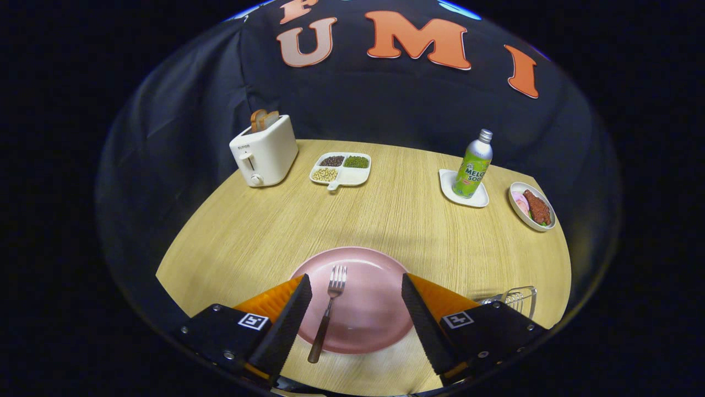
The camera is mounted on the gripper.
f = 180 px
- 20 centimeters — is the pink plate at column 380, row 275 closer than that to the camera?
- No
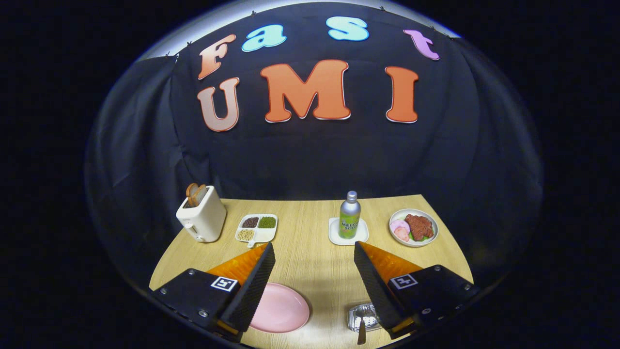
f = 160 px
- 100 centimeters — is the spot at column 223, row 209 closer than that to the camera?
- Yes
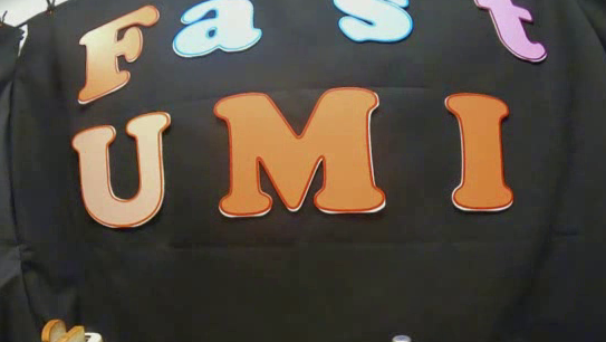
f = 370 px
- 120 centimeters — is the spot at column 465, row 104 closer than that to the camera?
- Yes
